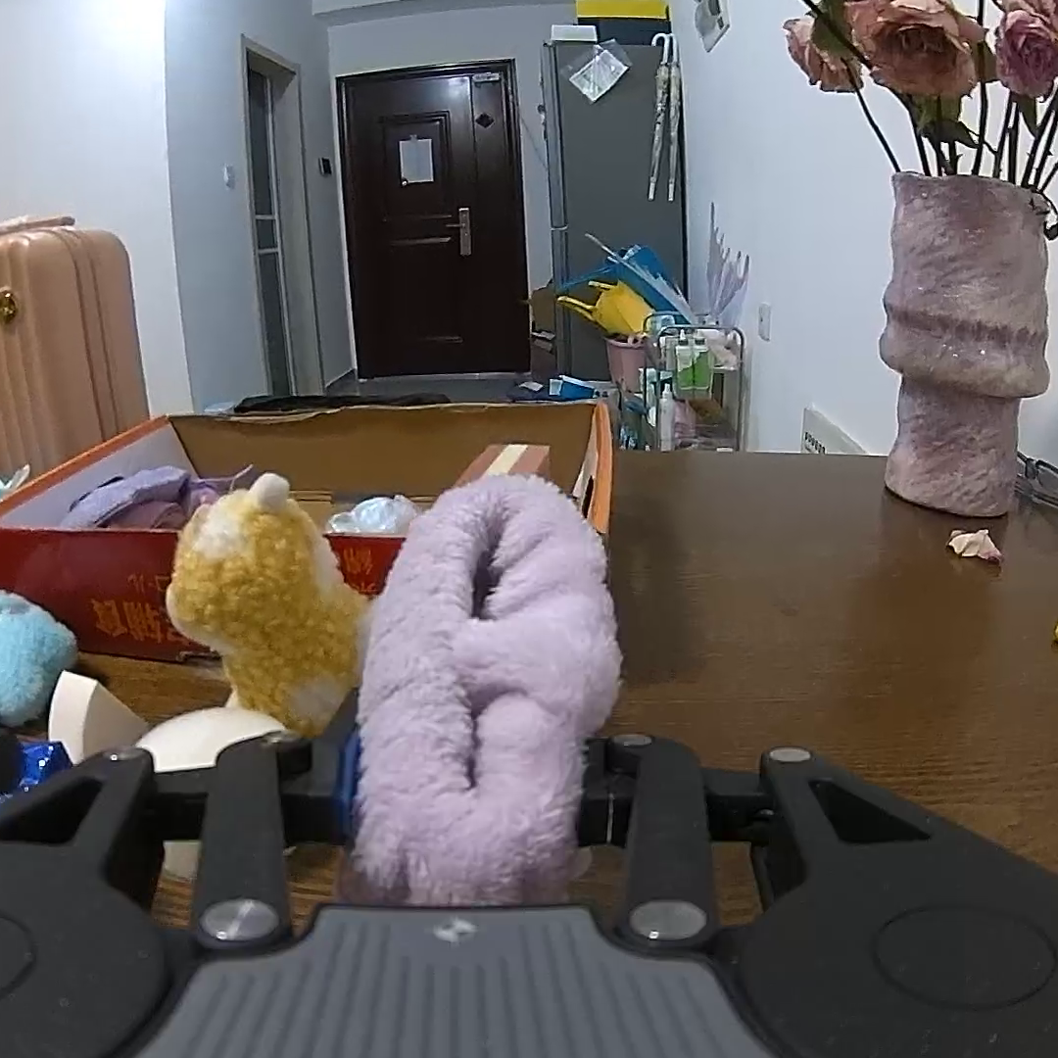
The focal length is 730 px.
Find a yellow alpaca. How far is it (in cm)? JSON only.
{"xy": [257, 590], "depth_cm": 22.7}
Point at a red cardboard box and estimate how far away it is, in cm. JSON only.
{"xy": [104, 581], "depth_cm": 31.7}
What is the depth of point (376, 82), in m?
4.127
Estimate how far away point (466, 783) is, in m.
0.097
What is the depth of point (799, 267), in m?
1.382
